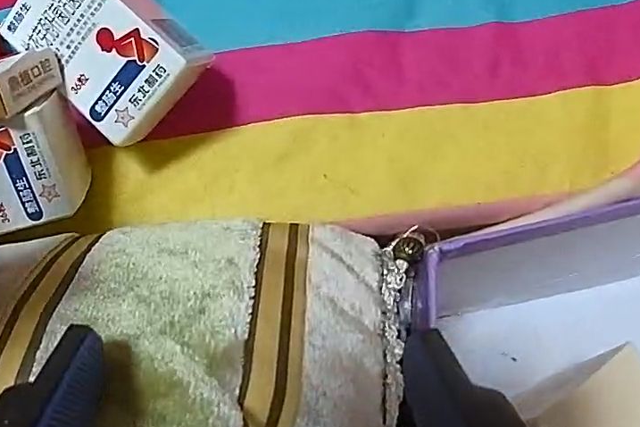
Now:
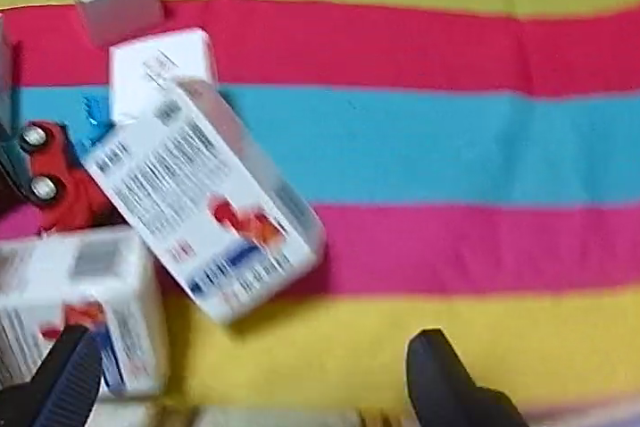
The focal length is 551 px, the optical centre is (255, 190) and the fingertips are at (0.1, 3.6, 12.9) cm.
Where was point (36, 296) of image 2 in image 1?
out of view
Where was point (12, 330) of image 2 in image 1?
out of view
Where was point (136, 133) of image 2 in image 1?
out of view
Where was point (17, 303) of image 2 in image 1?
out of view
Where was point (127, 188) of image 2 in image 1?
[28, 38]
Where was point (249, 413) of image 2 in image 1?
[155, 223]
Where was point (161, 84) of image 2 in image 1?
out of view
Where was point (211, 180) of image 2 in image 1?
[94, 15]
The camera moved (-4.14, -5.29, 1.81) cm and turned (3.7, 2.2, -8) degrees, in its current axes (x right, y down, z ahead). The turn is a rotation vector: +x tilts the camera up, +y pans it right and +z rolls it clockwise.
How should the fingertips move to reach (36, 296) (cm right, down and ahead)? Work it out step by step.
Same point in image 1: out of view, so can't triangulate
Depth by eye: about 14.7 cm
Right of the camera: about -6.3 cm
Down from the camera: about 3.0 cm
From the fingertips = (right, down, depth) - fingertips = (-6.3, 3.0, 14.7) - (0.1, 3.6, 12.9) = (-6.4, -0.6, 1.8) cm
Between the fingers? no
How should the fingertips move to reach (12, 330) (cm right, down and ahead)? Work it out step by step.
Same point in image 1: out of view, so can't triangulate
Depth by eye: about 14.9 cm
Right of the camera: about -7.3 cm
Down from the camera: about 4.2 cm
From the fingertips = (right, down, depth) - fingertips = (-7.3, 4.2, 14.9) - (0.1, 3.6, 12.9) = (-7.4, 0.6, 2.0) cm
Between the fingers? no
